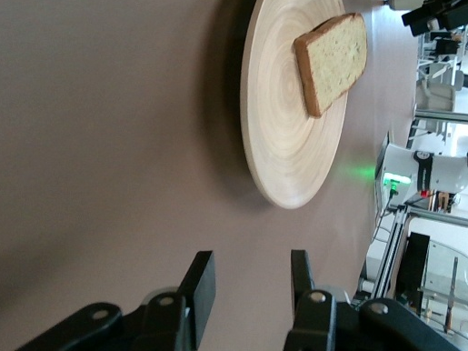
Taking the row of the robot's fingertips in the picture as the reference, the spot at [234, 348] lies below it.
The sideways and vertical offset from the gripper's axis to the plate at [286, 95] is 2.4 centimetres right and 8.8 centimetres up.
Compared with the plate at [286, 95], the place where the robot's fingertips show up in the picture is lower.
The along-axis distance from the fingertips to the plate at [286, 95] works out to 27.9 centimetres.
